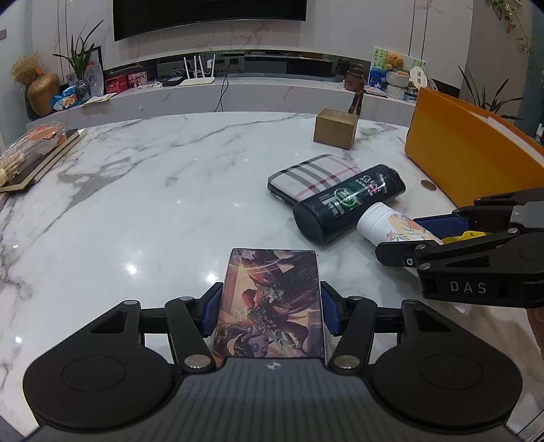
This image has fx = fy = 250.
Straight-line distance, the surface at [312, 50] to the picture box seen at [270, 306]?
A) 2.93 m
B) 1.58 m
B
Straight-line distance, the surface at [195, 242] to the surface at [111, 72]?
A) 2.80 m
B) 1.92 m
C) 4.08 m
D) 5.96 m
B
Straight-line distance, the surface at [305, 59] to the surface at [350, 86]?
A) 0.66 m
B) 1.22 m
C) 0.35 m
D) 2.28 m
C
Straight-line distance, the surface at [63, 282] to the surface at [148, 60]?
A) 1.73 m
B) 1.18 m
A
the depth at the surface at [305, 59]?
A) 1.30 m
B) 0.17 m
C) 0.66 m
D) 0.33 m
A
Find the distance between the surface at [111, 72] and the camera.
A) 2.76 m
B) 1.30 m
B
